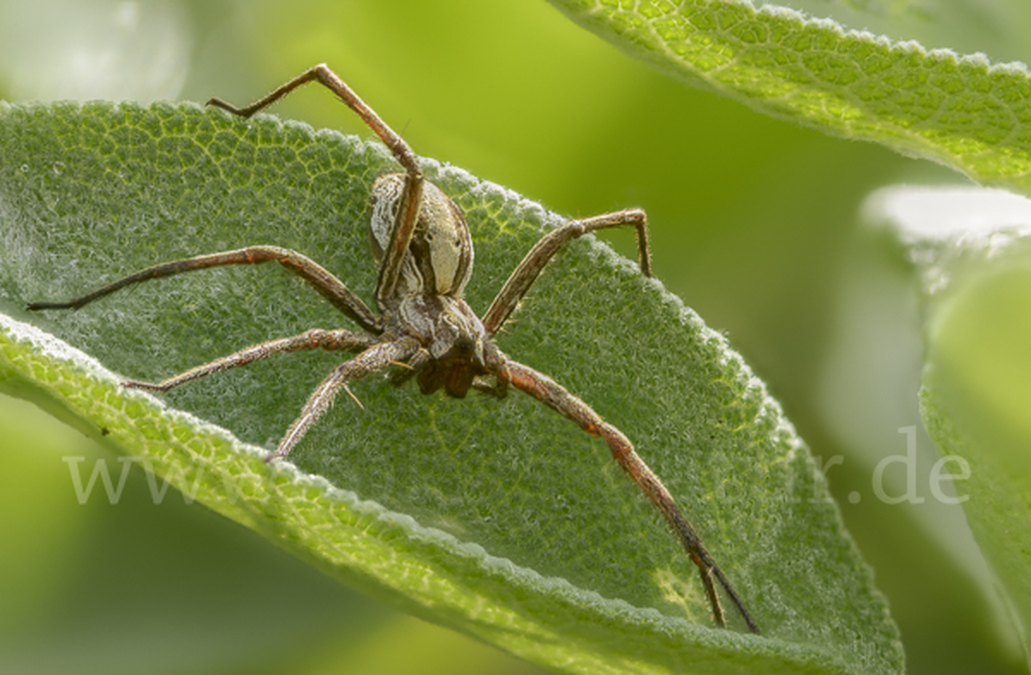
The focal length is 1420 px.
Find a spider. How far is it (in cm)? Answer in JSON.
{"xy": [425, 316], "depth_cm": 8.9}
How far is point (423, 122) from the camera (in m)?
0.084
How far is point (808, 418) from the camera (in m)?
0.079
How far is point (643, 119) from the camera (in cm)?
8.0
